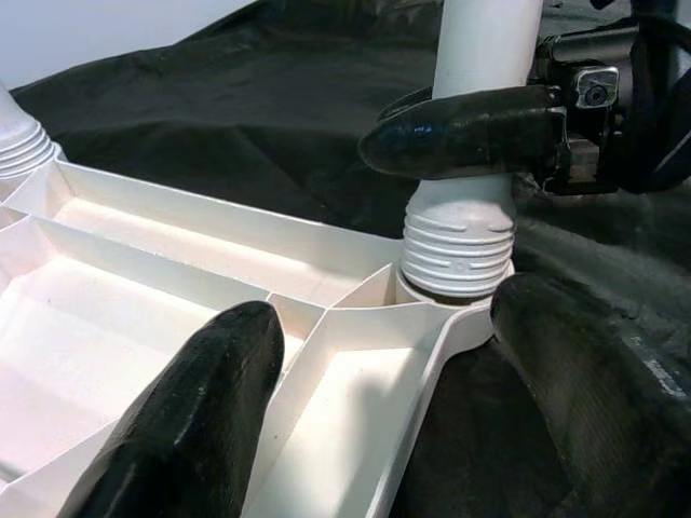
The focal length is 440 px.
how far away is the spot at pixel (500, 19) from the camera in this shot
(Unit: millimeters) Depth: 152 millimeters.
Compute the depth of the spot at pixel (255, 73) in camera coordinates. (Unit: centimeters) Its depth is about 45.1 centimeters.
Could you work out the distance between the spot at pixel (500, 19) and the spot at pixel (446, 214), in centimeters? Straight line: 7.4 centimeters.
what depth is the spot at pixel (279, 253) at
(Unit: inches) 10.4 inches.
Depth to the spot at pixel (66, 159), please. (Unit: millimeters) 328 millimeters.
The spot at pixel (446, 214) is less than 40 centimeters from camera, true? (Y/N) Y.
